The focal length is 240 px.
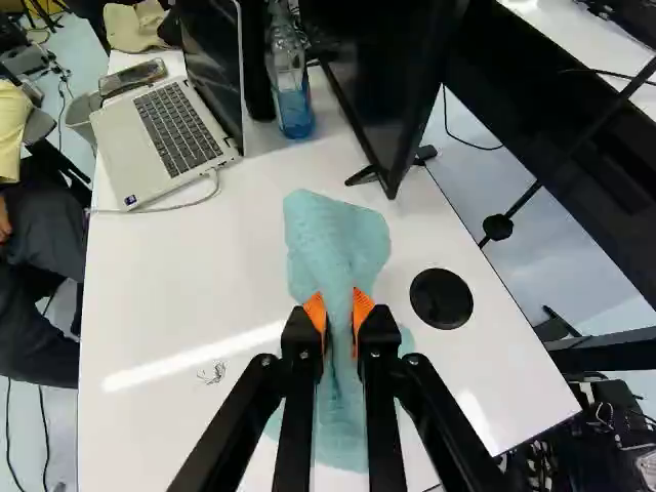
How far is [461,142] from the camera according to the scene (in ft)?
4.97

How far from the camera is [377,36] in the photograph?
276 mm

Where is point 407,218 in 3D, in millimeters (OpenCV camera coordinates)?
(117, -61, 411)

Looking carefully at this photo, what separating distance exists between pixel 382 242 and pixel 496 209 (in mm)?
1412

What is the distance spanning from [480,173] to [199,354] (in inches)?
64.37

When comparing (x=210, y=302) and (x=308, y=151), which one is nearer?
(x=210, y=302)

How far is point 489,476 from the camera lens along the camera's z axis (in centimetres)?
7.6

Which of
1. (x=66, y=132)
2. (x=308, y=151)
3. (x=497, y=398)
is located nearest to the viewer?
(x=497, y=398)

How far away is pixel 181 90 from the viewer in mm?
546

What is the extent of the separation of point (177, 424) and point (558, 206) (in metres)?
1.83

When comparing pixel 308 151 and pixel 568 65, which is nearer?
pixel 568 65

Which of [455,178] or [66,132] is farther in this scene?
[66,132]

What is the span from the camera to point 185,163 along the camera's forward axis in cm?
45.0

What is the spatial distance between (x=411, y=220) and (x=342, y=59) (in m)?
0.29

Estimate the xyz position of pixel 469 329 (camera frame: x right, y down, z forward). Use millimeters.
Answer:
(181, 102, 334)

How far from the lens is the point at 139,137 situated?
0.48m

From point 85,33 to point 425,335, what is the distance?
4000 mm

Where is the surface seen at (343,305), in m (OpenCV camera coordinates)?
(0.004, 0.030, 0.145)

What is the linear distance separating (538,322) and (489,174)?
0.85 m

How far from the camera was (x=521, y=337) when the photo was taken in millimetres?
330

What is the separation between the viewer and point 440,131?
1.52 meters

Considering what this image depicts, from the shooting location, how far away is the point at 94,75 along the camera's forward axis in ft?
6.39

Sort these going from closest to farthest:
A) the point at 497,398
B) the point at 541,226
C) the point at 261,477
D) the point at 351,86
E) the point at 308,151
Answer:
the point at 261,477 → the point at 497,398 → the point at 351,86 → the point at 308,151 → the point at 541,226
